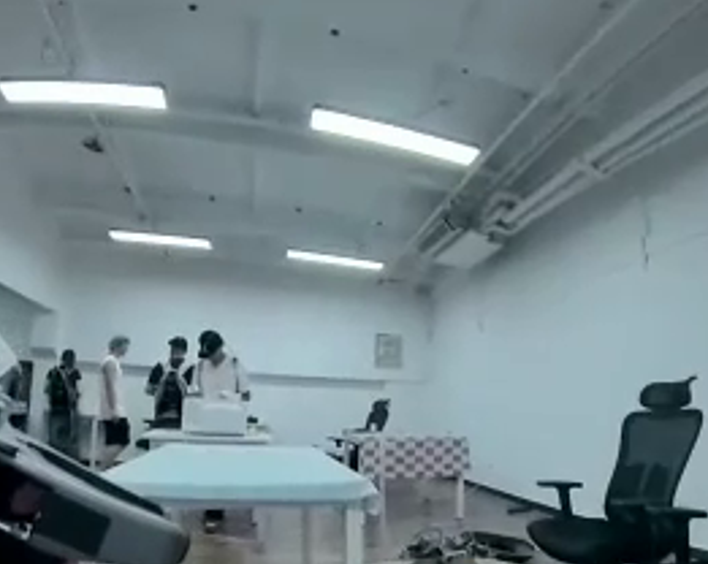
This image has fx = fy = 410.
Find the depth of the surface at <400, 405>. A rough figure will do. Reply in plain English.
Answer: I'd estimate 6.0 metres.
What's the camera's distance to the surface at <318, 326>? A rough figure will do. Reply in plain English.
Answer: Maybe 6.1 metres.
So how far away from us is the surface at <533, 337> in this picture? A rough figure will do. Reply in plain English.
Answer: It's 3.8 metres away.
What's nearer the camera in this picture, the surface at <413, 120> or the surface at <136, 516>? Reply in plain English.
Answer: Pretty sure it's the surface at <136, 516>.
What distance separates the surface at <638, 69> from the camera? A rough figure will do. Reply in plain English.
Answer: Roughly 2.3 metres.
